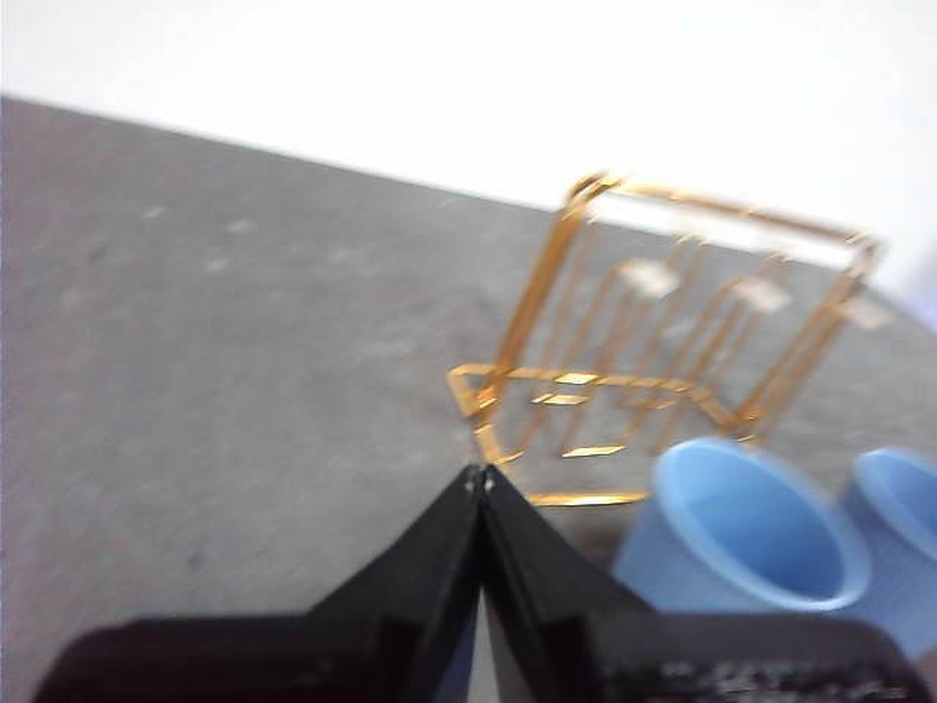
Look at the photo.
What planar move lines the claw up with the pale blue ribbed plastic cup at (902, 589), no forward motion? The gripper is lined up with the pale blue ribbed plastic cup at (902, 589) once it moves 19.4 centimeters to the right and 13.7 centimeters down.
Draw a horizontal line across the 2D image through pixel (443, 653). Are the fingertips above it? Yes.
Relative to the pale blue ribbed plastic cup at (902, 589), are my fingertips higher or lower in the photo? In the photo, the fingertips appear higher than the pale blue ribbed plastic cup at (902, 589).
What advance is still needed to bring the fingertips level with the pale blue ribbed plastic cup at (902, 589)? The forward distance from the fingertips along the tool axis to the pale blue ribbed plastic cup at (902, 589) is 13.3 centimeters.
